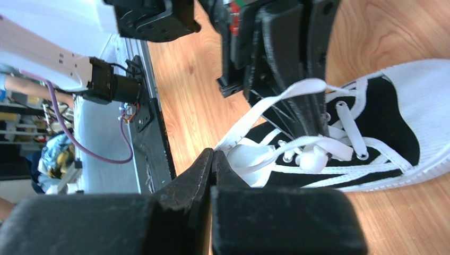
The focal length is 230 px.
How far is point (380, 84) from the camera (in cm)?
18.3
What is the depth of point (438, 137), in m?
0.157
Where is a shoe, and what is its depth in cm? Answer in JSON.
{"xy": [386, 144], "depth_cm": 17.7}
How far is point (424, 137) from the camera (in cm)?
16.2
